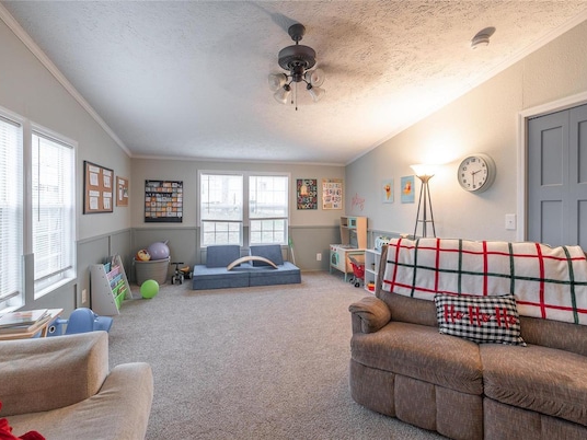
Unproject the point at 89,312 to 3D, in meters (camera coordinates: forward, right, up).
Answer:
(2.36, -1.76, -0.79)

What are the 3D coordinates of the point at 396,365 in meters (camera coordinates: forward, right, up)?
(1.69, 0.61, -0.86)

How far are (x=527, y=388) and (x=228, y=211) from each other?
16.0 ft

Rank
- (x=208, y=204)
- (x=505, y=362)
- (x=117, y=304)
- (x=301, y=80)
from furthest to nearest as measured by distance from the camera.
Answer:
(x=208, y=204) > (x=117, y=304) > (x=301, y=80) > (x=505, y=362)

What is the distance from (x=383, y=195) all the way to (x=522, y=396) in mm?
3461

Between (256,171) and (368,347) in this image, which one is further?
(256,171)

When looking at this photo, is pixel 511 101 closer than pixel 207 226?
Yes

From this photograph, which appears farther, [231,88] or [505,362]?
[231,88]

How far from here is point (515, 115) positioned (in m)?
2.72

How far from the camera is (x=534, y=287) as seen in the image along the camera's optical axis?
6.14ft

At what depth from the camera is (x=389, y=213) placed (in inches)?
177

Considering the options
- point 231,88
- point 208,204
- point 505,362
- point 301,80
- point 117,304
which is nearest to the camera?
point 505,362

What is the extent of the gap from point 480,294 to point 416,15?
2.02m

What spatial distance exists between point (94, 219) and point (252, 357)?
8.58ft

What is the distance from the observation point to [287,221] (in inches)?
227

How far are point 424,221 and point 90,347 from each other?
3.58 metres

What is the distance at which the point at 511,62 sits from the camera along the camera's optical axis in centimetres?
270

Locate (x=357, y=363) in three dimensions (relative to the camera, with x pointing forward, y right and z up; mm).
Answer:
(1826, 409, -929)

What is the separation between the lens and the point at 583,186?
2289 mm

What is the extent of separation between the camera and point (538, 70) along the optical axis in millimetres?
2523

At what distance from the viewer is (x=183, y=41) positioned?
2.18 m

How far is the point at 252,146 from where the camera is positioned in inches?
184

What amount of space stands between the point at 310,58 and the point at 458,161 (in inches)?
85.9
